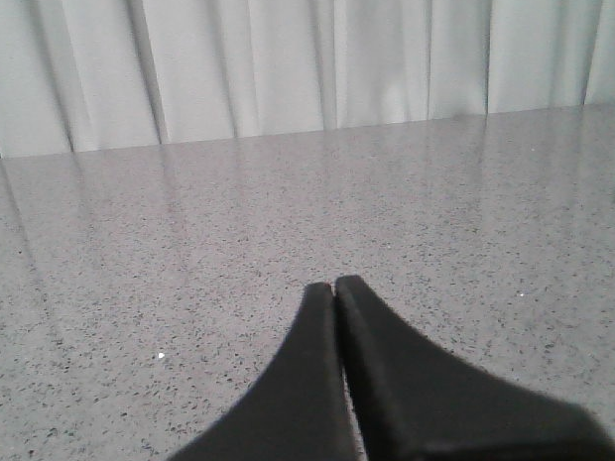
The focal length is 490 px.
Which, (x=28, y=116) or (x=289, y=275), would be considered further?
(x=28, y=116)

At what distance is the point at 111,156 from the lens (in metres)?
0.668

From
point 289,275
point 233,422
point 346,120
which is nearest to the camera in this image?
point 233,422

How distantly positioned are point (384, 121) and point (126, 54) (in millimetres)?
380

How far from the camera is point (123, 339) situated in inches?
11.66

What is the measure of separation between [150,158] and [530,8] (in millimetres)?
569

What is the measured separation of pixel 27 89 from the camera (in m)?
0.660

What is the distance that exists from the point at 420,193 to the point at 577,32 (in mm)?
441

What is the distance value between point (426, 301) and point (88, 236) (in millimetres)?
303

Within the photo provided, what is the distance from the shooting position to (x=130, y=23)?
646 millimetres

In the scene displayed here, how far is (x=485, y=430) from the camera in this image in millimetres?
53

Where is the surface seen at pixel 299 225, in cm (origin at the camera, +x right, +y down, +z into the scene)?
(-0.8, -0.5, 43.0)

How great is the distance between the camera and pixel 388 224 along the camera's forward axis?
0.419m

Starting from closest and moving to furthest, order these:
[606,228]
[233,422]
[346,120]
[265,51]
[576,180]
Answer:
[233,422], [606,228], [576,180], [265,51], [346,120]

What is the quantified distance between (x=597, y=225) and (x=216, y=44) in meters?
0.522

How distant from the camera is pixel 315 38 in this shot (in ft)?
2.250

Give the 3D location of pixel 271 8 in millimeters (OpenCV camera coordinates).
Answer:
(-49, -302, 652)

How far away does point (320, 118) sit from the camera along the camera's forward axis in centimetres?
72.7

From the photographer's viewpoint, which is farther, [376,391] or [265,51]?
[265,51]

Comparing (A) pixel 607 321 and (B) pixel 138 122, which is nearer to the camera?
(A) pixel 607 321

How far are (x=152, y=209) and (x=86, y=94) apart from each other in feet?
0.940

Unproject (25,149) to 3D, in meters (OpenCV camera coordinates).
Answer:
(-0.406, -0.117, 0.694)

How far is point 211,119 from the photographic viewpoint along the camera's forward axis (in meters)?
0.708
